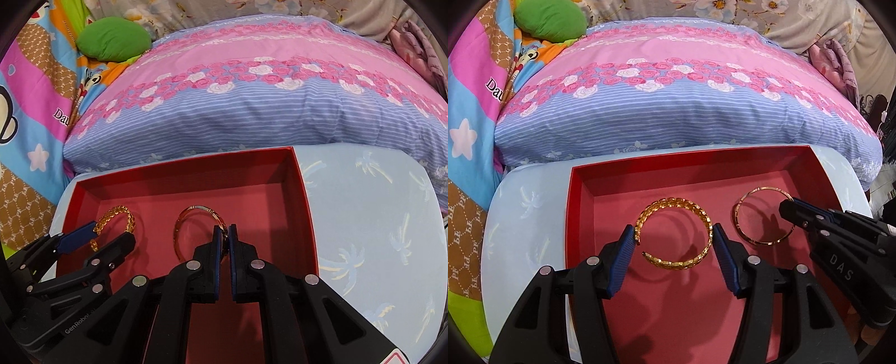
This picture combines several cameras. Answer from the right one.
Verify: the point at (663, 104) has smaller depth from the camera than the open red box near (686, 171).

no

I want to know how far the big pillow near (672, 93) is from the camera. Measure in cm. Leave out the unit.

20.1

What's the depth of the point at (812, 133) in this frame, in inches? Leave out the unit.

9.1

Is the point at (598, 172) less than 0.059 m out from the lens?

no

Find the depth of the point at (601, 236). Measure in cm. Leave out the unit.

13.9

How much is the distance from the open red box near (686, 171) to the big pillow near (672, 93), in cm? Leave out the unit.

11.8

